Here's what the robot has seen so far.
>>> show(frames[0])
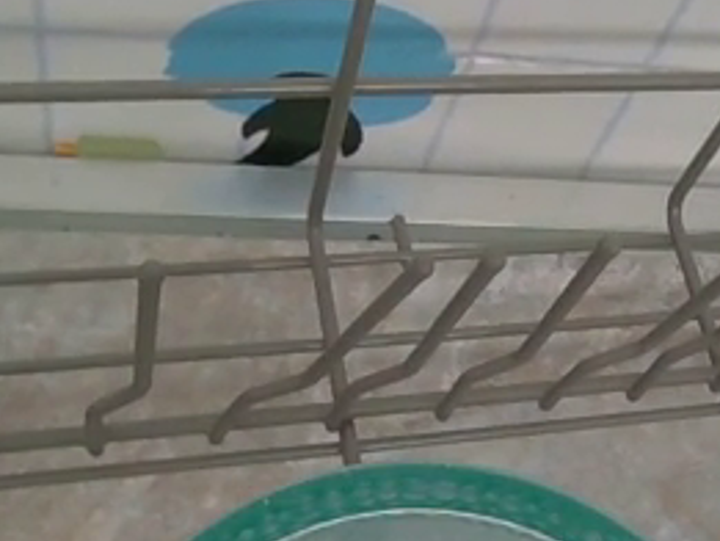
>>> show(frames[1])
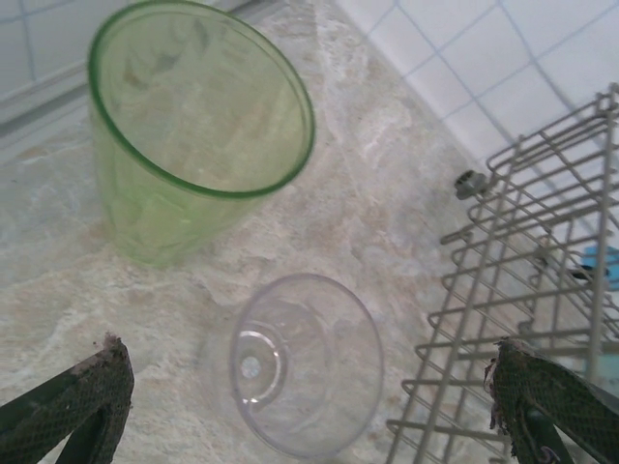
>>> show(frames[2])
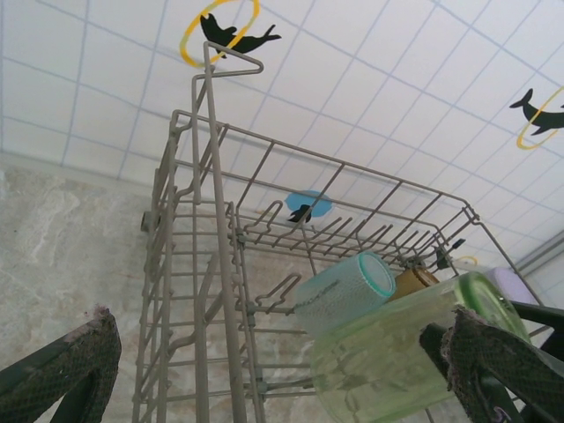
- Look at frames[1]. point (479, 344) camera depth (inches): 14.5
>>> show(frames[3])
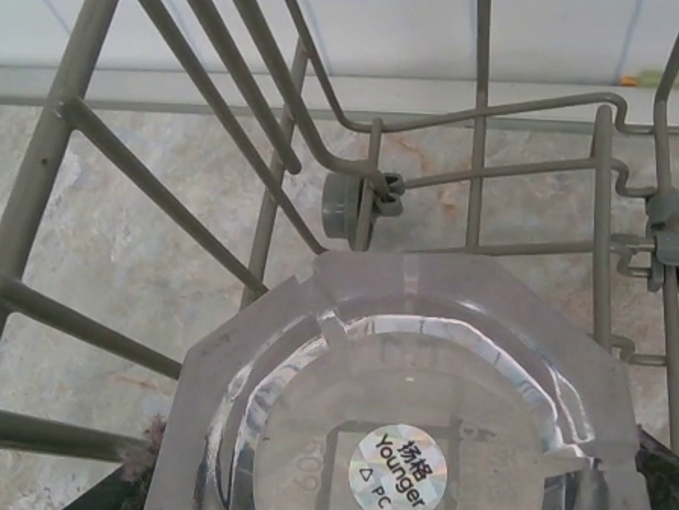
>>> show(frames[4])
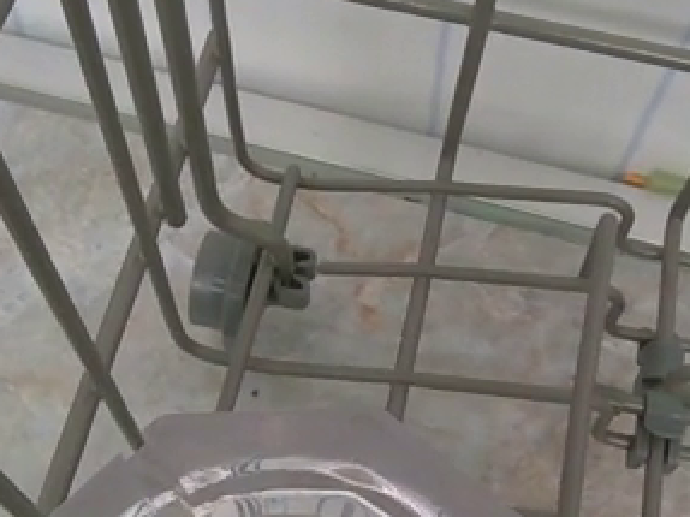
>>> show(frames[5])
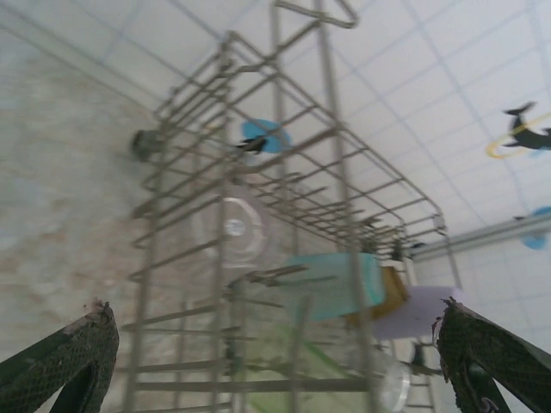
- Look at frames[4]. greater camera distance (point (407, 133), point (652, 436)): point (407, 133)
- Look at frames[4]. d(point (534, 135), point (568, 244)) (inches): 1.8
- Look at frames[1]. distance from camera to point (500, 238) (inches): 16.4
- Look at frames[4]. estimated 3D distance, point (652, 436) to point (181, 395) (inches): 5.2
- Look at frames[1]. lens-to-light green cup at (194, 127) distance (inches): 7.8
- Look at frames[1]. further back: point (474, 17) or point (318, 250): point (474, 17)
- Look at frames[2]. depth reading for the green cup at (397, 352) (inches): 9.3
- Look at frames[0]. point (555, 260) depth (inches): 14.2
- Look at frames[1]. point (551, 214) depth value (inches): 19.6
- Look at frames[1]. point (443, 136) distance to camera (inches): 18.1
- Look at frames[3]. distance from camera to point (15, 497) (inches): 9.7
